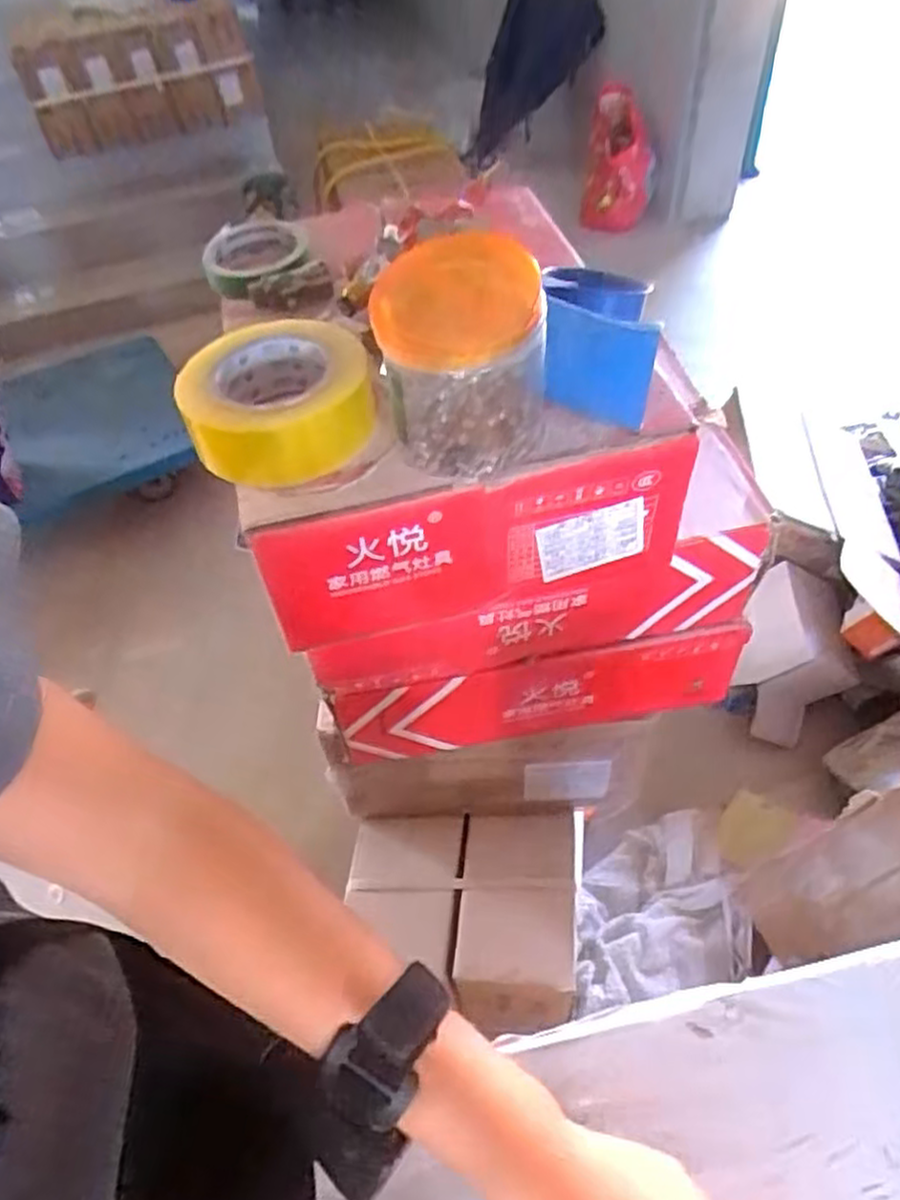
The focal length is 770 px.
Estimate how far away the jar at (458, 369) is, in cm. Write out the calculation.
Opposite edges: (459, 230), (459, 479)
Actual size: about 15.6 cm
Apparent size = 479 - 230 = 249 px
Depth = focal length * actual size / apparent size = 770 * 15.6 / 249 = 48.2 cm
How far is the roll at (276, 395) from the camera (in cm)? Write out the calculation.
Opposite edges: (175, 402), (379, 402)
Actual size: about 14.2 cm
Apparent size = 379 - 175 = 204 px
Depth = focal length * actual size / apparent size = 770 * 14.2 / 204 = 53.6 cm
